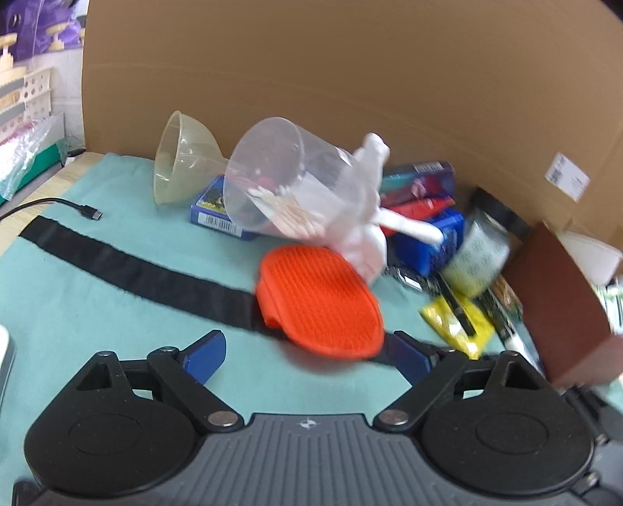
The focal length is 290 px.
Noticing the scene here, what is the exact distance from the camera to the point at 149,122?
0.824 ft

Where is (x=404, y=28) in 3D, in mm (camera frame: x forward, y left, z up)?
(178, -83, 201)

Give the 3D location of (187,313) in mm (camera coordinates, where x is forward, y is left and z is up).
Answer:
(175, 78, -33)

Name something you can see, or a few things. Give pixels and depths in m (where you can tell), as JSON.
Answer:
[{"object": "yellowish funnel", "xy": [183, 160], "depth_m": 0.209}, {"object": "USB cable", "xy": [89, 211]}, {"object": "teal cloth", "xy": [117, 311], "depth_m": 0.156}, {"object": "brown box", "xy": [560, 311]}, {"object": "cardboard wall", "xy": [350, 78], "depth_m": 0.217}, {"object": "black strap", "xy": [136, 273], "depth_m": 0.181}]

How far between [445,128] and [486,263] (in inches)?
5.30

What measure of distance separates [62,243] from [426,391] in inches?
10.11

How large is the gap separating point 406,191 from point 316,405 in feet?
0.683

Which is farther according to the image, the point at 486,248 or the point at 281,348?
the point at 486,248

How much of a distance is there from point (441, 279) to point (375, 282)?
69 mm

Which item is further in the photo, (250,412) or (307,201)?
(307,201)

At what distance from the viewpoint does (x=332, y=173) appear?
194mm

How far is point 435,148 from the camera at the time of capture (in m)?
0.250

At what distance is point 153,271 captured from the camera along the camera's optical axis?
18.8cm

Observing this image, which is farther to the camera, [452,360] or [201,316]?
[201,316]

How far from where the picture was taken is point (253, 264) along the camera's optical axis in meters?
0.224

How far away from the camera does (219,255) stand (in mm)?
219

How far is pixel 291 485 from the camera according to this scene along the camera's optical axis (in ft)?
0.133

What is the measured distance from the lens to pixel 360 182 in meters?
0.201
